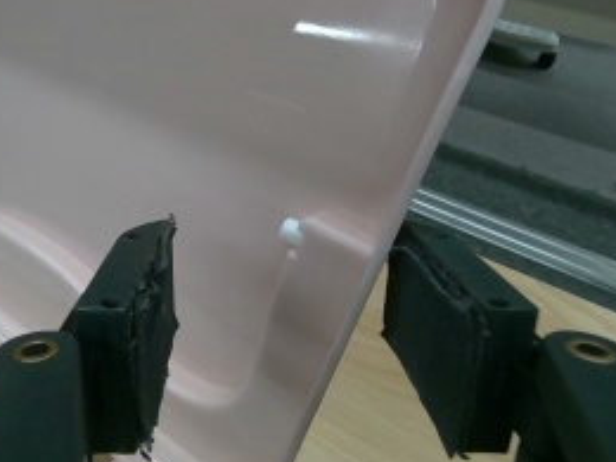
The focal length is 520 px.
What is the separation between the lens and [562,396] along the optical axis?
0.213ft

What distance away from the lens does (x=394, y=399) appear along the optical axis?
0.303 m

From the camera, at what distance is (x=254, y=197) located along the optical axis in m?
0.137

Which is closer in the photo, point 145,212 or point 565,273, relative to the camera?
point 145,212

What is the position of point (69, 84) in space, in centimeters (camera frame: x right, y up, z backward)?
(-7.8, 4.8, -15.9)

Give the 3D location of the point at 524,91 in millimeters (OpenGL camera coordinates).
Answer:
(639, 418, -1630)

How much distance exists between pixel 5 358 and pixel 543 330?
0.342 metres

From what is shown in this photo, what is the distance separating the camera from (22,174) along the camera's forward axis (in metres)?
0.173

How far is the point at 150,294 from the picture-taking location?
0.079m

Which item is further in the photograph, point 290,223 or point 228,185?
point 228,185

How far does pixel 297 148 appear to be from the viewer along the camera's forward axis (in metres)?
0.125

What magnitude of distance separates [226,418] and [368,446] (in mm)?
155

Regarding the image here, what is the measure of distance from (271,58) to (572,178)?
55.56 inches

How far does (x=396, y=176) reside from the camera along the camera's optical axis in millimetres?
109

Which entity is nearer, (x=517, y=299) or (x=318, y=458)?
(x=517, y=299)

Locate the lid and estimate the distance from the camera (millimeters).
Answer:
(129, 86), 151 millimeters

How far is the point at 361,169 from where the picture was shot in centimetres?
11.6

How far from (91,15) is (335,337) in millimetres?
122
